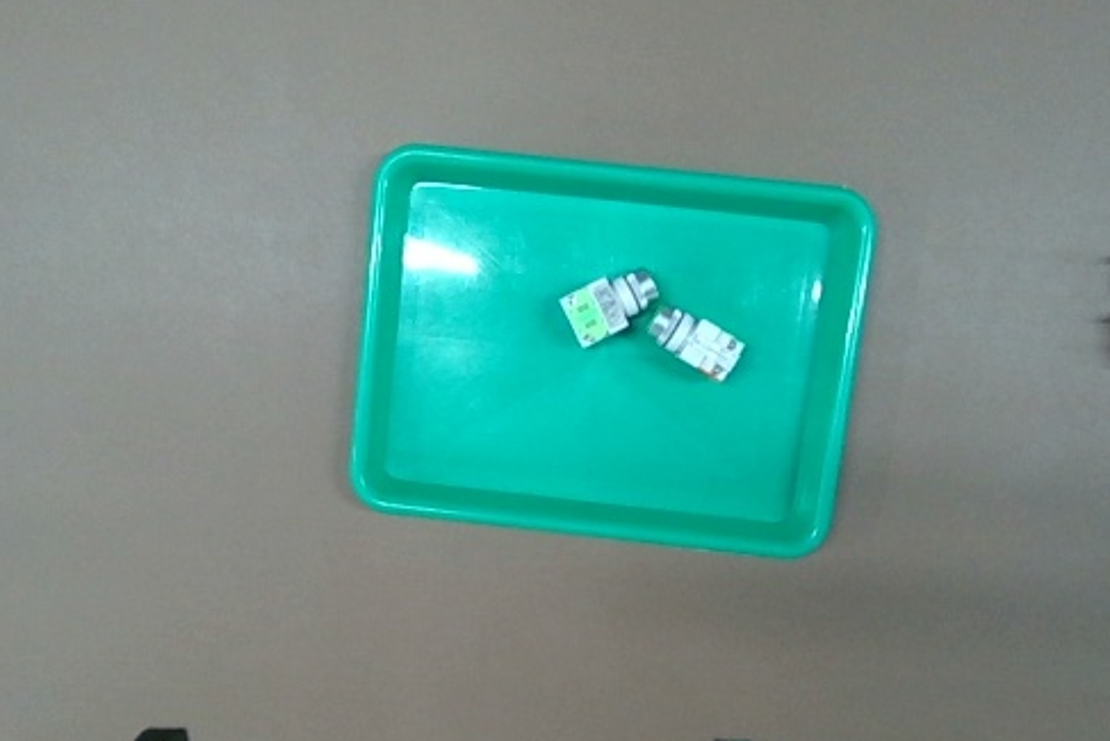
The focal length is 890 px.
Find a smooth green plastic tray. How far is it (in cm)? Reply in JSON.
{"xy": [491, 422], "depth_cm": 63.9}
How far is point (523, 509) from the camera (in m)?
0.63
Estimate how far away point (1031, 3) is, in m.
0.58
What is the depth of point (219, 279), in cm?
63.4
